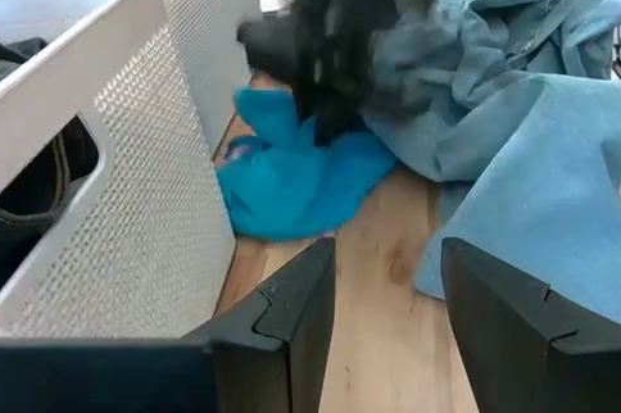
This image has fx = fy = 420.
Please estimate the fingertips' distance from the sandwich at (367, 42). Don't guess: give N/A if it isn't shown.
N/A
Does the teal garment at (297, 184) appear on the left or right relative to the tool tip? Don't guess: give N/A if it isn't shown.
left
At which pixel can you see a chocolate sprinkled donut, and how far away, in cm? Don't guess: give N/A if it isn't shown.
N/A
